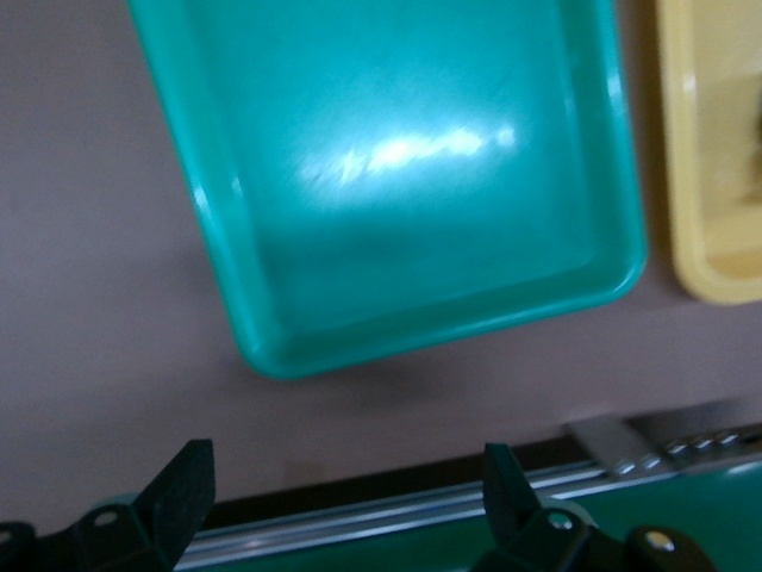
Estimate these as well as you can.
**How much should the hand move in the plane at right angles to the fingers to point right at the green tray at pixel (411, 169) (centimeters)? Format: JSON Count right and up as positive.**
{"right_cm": 2.9, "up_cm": 11.8}

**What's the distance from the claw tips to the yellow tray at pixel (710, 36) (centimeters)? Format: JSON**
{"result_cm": 31.1}

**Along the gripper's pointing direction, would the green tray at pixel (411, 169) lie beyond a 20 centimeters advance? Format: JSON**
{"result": false}

